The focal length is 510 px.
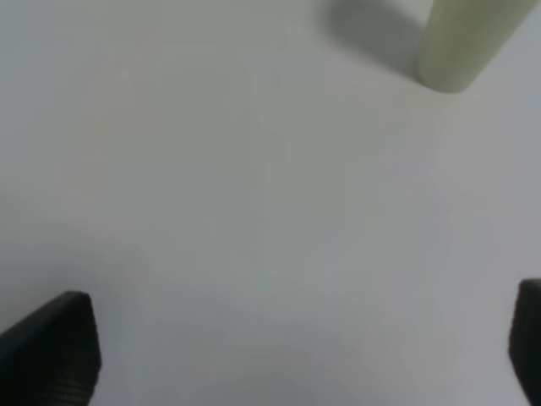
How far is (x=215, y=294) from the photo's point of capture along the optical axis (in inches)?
11.62

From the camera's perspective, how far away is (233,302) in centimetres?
29.4

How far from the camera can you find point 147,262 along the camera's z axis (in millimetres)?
303

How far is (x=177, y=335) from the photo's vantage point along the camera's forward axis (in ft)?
0.924

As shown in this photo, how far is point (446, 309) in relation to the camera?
0.300 meters

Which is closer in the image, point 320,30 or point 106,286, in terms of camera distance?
point 106,286

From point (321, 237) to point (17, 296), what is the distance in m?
0.177

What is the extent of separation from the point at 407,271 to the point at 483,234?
59 millimetres

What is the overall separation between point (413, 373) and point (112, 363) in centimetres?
16.1

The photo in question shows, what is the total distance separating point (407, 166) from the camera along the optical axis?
352mm

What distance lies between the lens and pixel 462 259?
31.8cm

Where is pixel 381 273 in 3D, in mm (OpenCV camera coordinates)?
(67, 44, 309)

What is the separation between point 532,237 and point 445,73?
13.1 cm

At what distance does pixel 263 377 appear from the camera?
27.3 centimetres

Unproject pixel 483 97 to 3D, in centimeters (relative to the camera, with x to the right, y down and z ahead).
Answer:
(16.0, -7.7, 39.0)

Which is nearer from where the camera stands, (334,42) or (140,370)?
(140,370)

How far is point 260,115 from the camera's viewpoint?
0.366m

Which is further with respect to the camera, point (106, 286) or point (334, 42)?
point (334, 42)

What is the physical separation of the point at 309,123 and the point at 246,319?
0.487 feet

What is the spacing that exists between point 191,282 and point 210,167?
81 mm

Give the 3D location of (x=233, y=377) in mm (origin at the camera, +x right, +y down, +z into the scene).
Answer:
(-19, 93, 272)
